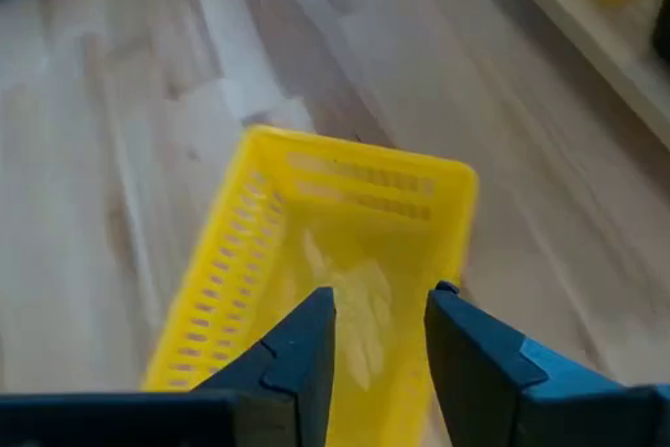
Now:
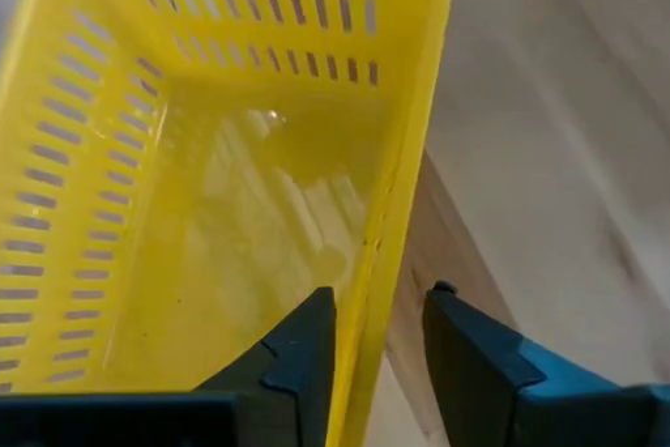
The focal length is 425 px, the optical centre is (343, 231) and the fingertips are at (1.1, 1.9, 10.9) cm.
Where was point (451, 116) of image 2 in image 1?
[478, 251]
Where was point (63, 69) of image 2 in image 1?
[240, 201]
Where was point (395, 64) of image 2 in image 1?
[441, 210]
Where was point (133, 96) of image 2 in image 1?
[269, 216]
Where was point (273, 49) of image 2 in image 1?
[359, 193]
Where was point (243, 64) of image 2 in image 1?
[337, 198]
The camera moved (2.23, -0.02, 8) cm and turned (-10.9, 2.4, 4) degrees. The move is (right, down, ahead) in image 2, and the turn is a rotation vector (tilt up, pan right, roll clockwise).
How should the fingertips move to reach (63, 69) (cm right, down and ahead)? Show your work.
Same point in image 1: (240, 201)
Lens distortion: small
With the camera's turn undone = (240, 201) rotated by (10.9, -2.4, -4) degrees = (213, 125)
Parallax in x = 213 − 63 = 150 px
Pixels from centre = 213 − 343 = -130 px
Depth = (focal length × move right − pixels from centre × move ahead) ÷ parallax = (425 × 2.23 − (-130) × 8) ÷ 150 = (947.75 − (-1040)) ÷ 150 = 1987.75 ÷ 150 = 13.3 cm
Right of the camera = (x − centre x) × depth ÷ focal length = (63 − 343) × 13.3 ÷ 425 = -8.8 cm
Down from the camera = (y − centre y) × depth ÷ focal length = (69 − 231) × 13.3 ÷ 425 = -5.1 cm
Offset = (right, down, depth) − fingertips = (-8.8, -5.1, 13.3) − (1.1, 1.9, 10.9) = (-9.9, -7.0, 2.4) cm
Would closing now pinch that exact spot? no
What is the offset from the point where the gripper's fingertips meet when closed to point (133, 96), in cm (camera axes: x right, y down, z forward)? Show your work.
Same point in image 1: (269, 216)
Lens distortion: small
With the camera's turn undone = (269, 216) rotated by (10.9, -2.4, -4) degrees = (245, 139)
Parallax in x = 245 − 133 = 112 px
Pixels from centre = 245 − 343 = -98 px
Depth = (focal length × move right − pixels from centre × move ahead) ÷ parallax = (425 × 2.23 − (-98) × 8) ÷ 112 = (947.75 − (-784)) ÷ 112 = 1731.75 ÷ 112 = 15.5 cm
Right of the camera = (x − centre x) × depth ÷ focal length = (133 − 343) × 15.5 ÷ 425 = -7.7 cm
Down from the camera = (y − centre y) × depth ÷ focal length = (96 − 231) × 15.5 ÷ 425 = -4.9 cm
Offset = (right, down, depth) − fingertips = (-7.7, -4.9, 15.5) − (1.1, 1.9, 10.9) = (-8.8, -6.8, 4.6) cm
Would closing now pinch that exact spot? no
